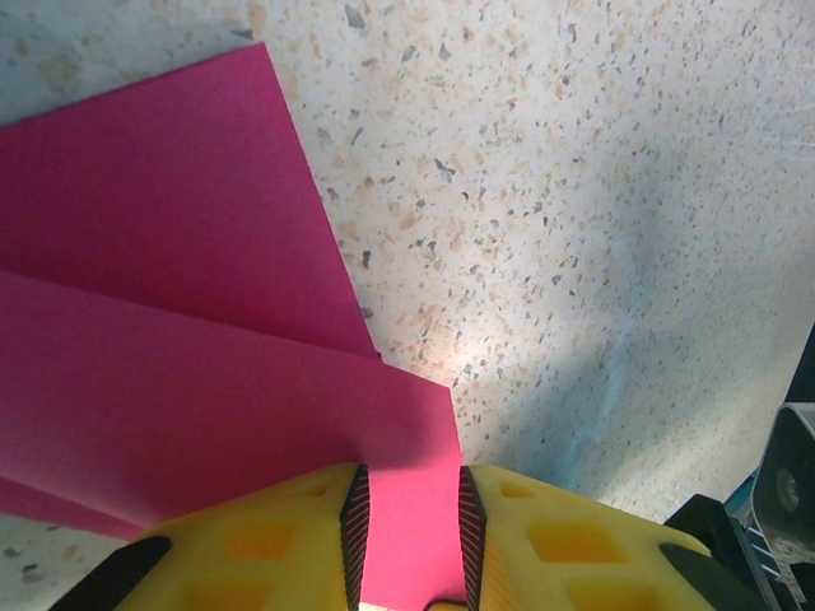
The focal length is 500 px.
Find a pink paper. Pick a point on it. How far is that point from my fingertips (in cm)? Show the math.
Where the fingertips would meet: at (414, 486), depth ≈ 9.3 cm
Pink paper: at (162, 191), depth ≈ 7.2 cm
Forward = object depth - fingertip depth = 7.2 - 9.3 = -2.1 cm
Right of the fingertips ≈ -3.7 cm
Down from the fingertips ≈ -5.1 cm
Straight-line distance = √(forward² + right² + down²) = √((-2.1)² + (-3.7)² + (-5.1)²) = 6.6 cm
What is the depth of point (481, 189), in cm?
11.5
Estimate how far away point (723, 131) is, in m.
0.198
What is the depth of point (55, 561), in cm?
7.7
